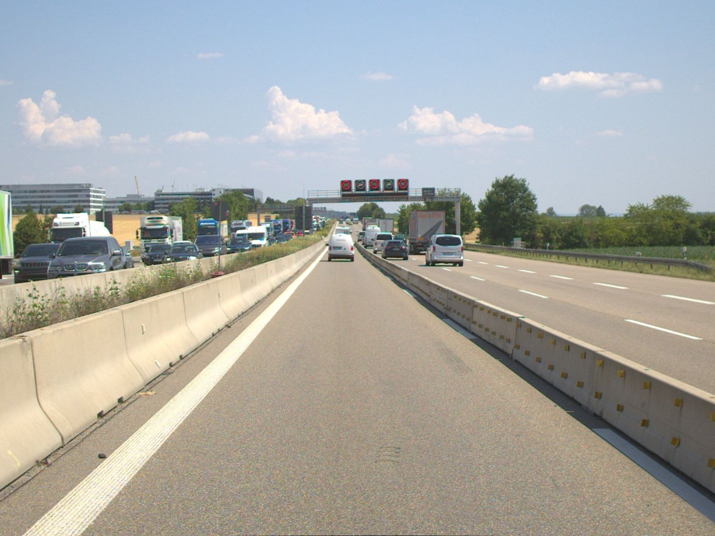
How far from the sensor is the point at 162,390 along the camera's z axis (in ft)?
50.5

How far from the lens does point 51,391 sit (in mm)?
11209

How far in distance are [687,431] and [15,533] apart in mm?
4668

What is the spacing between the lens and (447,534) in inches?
317

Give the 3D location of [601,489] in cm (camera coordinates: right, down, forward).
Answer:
(152, 137, 954)

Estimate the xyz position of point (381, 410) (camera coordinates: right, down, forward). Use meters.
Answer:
(0.22, 1.28, 13.78)

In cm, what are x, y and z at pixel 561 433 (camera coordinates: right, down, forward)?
(164, 132, 1227)

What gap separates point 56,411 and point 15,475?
1949 millimetres

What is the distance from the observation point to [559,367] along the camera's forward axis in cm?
1627

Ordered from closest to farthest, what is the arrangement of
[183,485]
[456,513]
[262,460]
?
[456,513], [183,485], [262,460]

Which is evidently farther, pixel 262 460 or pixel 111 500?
pixel 262 460

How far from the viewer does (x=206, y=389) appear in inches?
610

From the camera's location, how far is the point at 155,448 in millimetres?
11225

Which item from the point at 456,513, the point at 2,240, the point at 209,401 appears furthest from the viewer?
the point at 2,240

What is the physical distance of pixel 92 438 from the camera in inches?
461

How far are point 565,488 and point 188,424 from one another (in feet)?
13.5

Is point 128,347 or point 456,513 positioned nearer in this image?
point 456,513

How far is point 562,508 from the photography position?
8.90 m

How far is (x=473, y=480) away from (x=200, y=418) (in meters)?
3.74

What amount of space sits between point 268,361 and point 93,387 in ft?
21.0

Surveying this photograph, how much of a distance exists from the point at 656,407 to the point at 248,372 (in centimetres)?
693

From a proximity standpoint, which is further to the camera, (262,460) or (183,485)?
(262,460)

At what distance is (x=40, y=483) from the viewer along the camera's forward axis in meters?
9.62
